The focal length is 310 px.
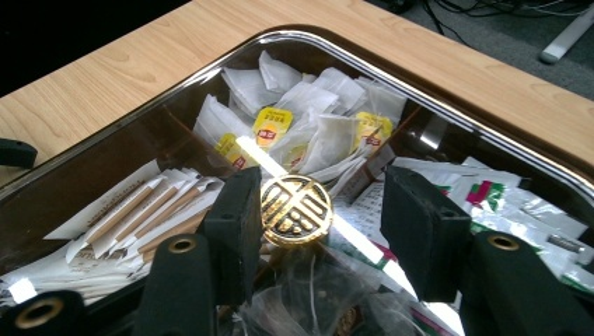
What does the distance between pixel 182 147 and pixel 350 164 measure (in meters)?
0.117

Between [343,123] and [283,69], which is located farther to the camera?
[283,69]

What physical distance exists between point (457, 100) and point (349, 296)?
5.59 inches

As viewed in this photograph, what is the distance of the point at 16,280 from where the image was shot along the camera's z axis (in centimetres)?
15.2

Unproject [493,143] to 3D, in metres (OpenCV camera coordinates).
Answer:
(0.123, -0.016, 0.188)

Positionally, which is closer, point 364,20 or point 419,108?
point 419,108

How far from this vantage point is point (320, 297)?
0.134 meters

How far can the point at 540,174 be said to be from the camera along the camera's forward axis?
175mm

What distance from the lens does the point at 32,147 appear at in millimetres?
236

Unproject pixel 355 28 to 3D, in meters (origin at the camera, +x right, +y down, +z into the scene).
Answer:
(0.065, -0.153, 0.331)

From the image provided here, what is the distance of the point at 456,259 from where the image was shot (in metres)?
0.073

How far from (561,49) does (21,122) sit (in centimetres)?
175.1

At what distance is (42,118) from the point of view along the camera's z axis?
0.880 ft

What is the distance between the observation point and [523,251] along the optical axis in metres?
0.064

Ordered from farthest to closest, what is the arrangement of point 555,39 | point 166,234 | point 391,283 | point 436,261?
point 555,39 > point 166,234 > point 391,283 > point 436,261

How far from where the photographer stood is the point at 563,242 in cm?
14.8

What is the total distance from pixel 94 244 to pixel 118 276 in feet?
0.101
